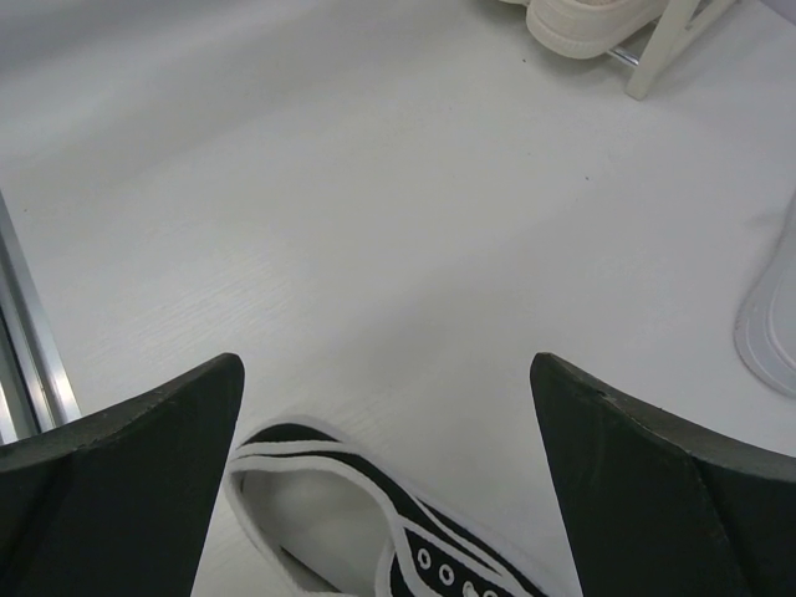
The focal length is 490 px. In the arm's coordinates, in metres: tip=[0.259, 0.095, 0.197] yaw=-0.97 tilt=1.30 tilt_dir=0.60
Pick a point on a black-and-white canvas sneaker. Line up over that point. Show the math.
Black-and-white canvas sneaker: at (346, 527)
Spot straight below the gripper: (389, 449)
Gap right in the image ~ -0.027 m
Gap up in the image ~ -0.046 m
Image right, in the arm's axes = (cos(yaw), sin(yaw)) = (cos(-0.97), sin(-0.97)) = (0.565, -0.825)
Image up, in the arm's axes = (-sin(yaw), cos(yaw)) = (0.825, 0.565)
Move = gap right * image right + gap up * image up = -0.027 * (0.565, -0.825) + (-0.046) * (0.825, 0.565) = (-0.053, -0.004) m
Target = tip + move = (0.259, 0.095) + (-0.053, -0.004) = (0.206, 0.091) m
Length of the move = sqrt((-0.053)**2 + (-0.004)**2) = 0.053 m
Lined up already (within 0.02 m)? 0.053 >= 0.02, so no
